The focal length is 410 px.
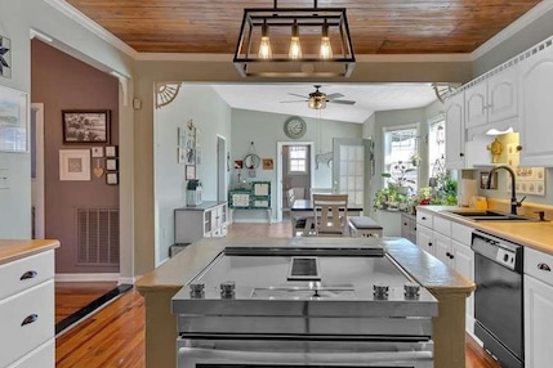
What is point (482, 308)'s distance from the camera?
279cm

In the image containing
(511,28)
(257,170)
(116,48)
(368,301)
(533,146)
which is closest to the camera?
(368,301)

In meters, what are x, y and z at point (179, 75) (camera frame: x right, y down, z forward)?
(-1.08, -1.23, 4.72)

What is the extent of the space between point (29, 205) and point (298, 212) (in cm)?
371

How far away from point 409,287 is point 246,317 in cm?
53

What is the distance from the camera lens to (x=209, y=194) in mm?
8192

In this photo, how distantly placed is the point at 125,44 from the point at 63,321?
2.73 metres

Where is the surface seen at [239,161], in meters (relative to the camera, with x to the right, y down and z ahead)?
(-0.95, -0.58, 10.72)

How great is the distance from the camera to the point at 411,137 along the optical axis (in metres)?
7.43

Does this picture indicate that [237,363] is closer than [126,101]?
Yes

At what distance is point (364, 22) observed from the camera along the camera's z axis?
11.7 feet

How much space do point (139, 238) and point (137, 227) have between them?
0.14 meters

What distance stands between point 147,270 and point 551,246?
13.1ft

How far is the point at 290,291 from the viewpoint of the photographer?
4.54 feet

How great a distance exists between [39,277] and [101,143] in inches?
119

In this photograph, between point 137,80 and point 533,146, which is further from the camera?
point 137,80

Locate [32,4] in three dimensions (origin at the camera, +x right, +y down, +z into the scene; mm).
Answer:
(-1713, -1270, 3003)

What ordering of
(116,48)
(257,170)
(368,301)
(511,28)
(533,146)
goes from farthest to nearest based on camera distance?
(257,170)
(116,48)
(511,28)
(533,146)
(368,301)

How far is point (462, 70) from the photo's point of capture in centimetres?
452

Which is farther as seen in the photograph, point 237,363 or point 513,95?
point 513,95

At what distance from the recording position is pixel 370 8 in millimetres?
3243

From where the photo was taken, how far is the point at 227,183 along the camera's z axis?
1013cm

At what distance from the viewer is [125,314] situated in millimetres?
3753
